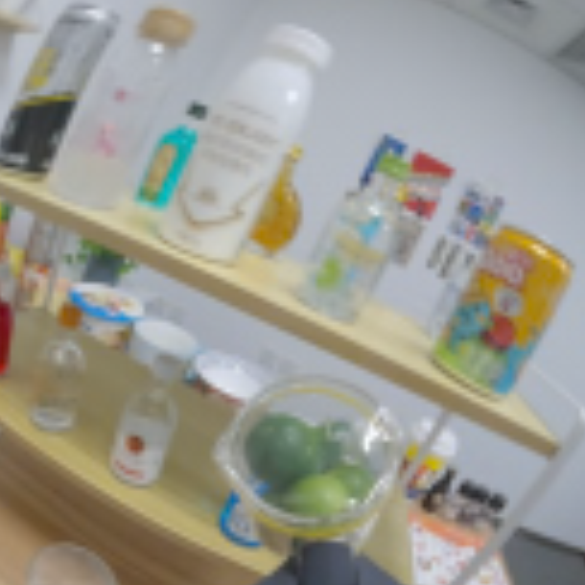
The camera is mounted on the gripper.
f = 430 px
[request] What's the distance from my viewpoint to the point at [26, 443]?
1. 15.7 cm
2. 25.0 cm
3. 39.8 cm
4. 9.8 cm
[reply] 2
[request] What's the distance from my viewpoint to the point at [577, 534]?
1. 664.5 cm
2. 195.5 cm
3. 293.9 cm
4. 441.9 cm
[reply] 2
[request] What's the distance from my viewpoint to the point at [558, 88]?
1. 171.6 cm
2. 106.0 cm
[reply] 1
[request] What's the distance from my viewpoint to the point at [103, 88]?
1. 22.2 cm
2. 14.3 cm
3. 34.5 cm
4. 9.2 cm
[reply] 1
